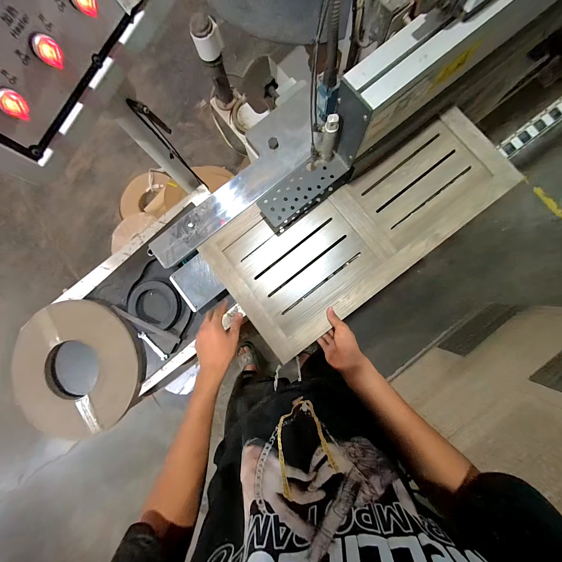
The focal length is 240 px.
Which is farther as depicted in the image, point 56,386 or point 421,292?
point 421,292

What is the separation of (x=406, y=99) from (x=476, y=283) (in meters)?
1.305

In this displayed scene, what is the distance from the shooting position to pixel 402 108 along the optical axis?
460 millimetres

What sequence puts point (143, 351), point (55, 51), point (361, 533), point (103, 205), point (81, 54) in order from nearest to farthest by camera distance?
1. point (361, 533)
2. point (55, 51)
3. point (81, 54)
4. point (143, 351)
5. point (103, 205)

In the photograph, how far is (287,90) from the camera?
26.41 inches

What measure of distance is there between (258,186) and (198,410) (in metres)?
0.536

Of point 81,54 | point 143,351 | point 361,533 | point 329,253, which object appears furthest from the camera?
point 143,351

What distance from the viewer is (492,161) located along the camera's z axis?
61.3 cm

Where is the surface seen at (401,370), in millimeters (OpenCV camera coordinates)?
(734, 542, 1438)

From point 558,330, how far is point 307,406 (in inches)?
36.58

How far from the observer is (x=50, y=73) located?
31.3 cm

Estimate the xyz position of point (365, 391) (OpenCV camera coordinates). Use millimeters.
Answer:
(166, 218, 466)

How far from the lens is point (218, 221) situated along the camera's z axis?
25.14 inches

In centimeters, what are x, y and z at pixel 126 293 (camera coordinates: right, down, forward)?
(-47.2, 3.9, 72.1)

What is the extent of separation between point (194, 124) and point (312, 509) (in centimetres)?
204.3

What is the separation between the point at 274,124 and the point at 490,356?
1225 millimetres

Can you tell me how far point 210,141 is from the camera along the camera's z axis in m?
1.684

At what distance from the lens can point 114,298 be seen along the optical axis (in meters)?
0.724

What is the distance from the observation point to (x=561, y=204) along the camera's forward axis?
61.39 inches

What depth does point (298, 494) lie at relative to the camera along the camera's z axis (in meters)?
0.262

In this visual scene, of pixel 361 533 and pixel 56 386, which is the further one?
pixel 56 386

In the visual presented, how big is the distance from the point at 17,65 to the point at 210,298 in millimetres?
484

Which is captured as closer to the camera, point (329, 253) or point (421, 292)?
point (329, 253)
